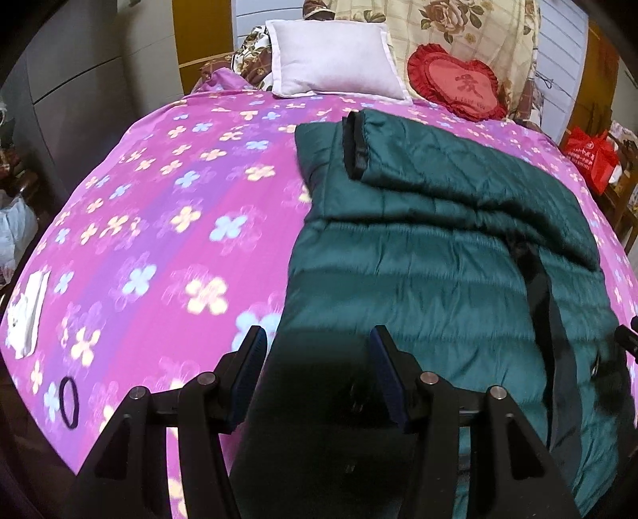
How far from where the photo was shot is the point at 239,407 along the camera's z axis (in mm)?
71

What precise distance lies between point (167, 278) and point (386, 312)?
190 millimetres

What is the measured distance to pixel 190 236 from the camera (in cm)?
22.8

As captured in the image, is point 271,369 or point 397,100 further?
point 397,100

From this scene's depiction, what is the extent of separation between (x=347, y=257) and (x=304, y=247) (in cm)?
3.3

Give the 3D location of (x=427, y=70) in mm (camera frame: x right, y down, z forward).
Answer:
(414, -755, 643)

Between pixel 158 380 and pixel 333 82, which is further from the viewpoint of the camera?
pixel 333 82

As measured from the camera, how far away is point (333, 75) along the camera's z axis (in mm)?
525

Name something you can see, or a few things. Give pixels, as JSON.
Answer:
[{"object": "black hair tie", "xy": [68, 402]}]

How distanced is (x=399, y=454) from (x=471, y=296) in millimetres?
122

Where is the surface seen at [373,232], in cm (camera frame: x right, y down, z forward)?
(4.3, -2.8, 18.9)

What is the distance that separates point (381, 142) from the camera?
0.19 meters

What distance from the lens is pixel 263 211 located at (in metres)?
0.25

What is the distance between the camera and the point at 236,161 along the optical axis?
318mm

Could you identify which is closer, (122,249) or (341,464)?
(341,464)

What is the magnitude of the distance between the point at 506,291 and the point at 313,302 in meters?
0.16

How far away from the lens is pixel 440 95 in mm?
670

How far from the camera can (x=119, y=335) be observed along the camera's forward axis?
0.521ft
